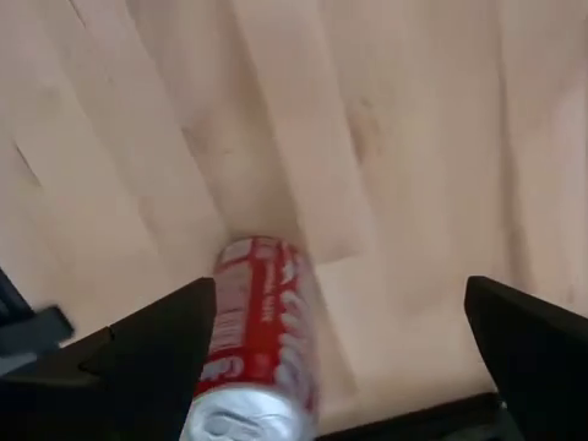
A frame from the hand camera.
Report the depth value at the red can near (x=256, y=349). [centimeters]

Depth: 16.2cm.

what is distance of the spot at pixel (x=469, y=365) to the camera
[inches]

Depth: 12.1in.

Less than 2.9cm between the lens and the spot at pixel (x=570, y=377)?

No.

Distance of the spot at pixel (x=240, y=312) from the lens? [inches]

It's about 7.2in away.

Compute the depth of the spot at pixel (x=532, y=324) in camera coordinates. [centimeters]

The camera is 7.8cm from the spot at pixel (x=532, y=324).

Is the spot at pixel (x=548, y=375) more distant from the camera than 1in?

Yes.

